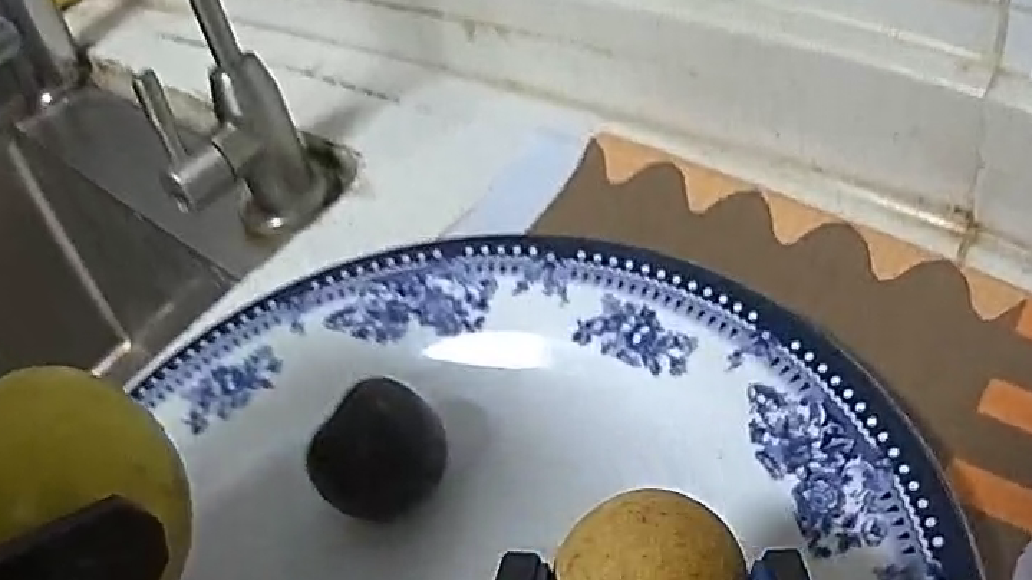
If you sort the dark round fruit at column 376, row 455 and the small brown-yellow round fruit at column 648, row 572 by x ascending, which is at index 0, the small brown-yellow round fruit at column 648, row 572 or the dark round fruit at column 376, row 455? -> the dark round fruit
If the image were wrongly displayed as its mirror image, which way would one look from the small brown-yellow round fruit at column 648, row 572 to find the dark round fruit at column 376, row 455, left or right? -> right
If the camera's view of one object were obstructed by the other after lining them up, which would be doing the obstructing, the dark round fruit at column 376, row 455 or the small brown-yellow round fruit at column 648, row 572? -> the small brown-yellow round fruit
